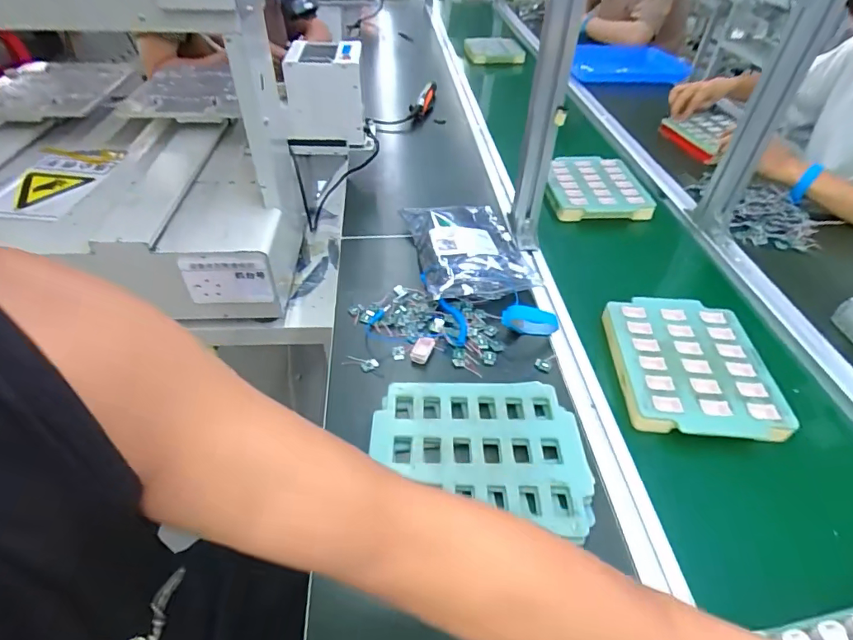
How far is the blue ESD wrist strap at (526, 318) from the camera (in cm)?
62.9
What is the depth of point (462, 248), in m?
0.744
